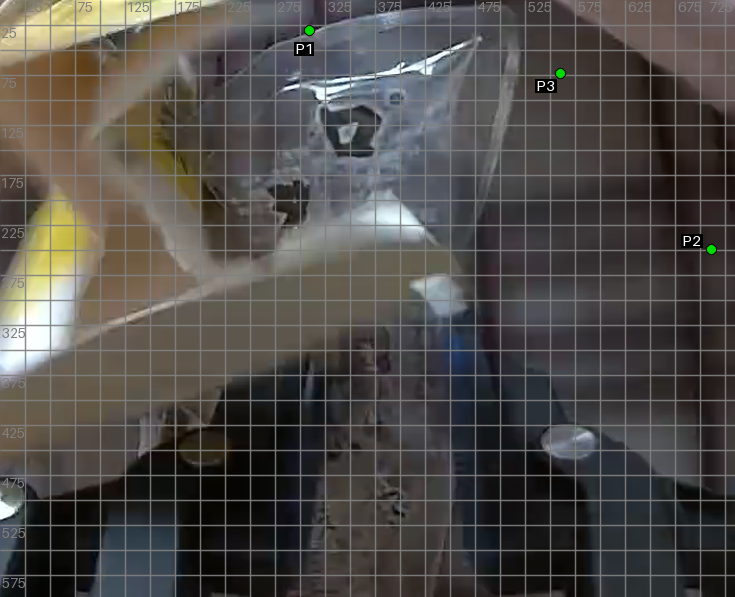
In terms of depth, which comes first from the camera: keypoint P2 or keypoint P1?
Keypoint P2

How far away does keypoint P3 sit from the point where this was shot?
Around 15.9 centimetres

